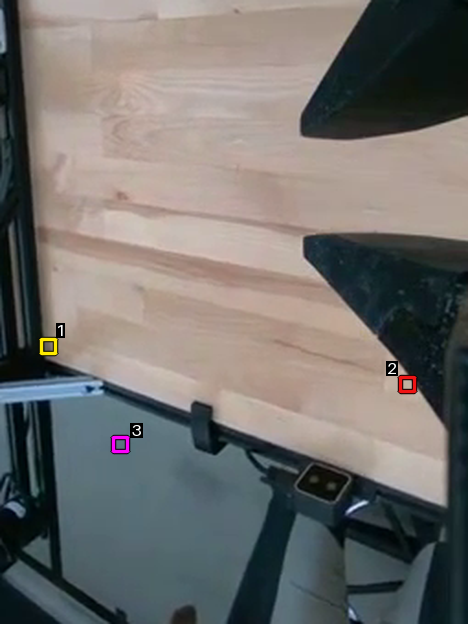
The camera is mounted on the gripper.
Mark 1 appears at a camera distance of 80.1 cm.
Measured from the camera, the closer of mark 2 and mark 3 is mark 2.
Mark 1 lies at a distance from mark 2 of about 48.7 cm.
